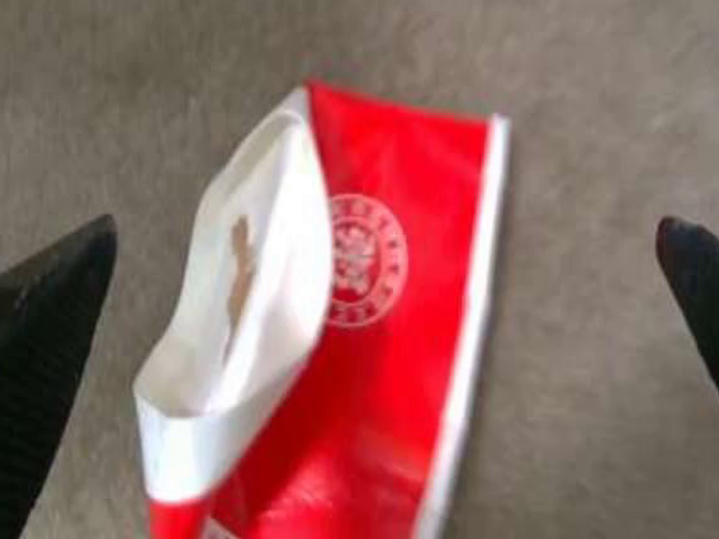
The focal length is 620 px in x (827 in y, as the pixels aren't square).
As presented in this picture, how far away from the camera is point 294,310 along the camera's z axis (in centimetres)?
18.1

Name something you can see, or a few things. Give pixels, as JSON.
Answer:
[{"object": "flat red-and-white wrapper", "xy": [334, 364]}]

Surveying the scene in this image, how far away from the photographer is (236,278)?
18.6 centimetres

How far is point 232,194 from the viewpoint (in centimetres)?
19.8

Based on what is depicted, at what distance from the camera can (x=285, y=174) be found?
0.622 feet

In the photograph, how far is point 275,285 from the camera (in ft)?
0.593

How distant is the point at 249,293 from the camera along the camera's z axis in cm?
18.1

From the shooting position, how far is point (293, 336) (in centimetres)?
17.9

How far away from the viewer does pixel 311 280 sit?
185 mm
